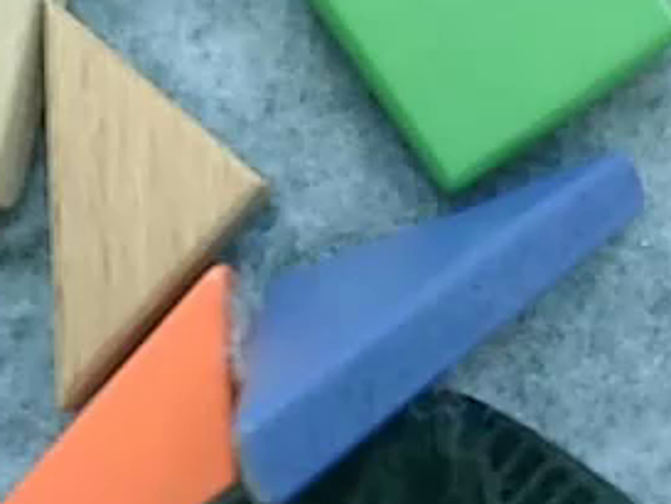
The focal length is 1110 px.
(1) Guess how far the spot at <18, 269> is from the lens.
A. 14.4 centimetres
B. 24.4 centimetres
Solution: A.
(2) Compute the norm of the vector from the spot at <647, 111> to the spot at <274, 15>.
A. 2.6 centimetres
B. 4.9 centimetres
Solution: B.
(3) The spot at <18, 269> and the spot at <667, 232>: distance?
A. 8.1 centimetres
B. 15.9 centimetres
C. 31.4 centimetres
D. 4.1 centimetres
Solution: A.
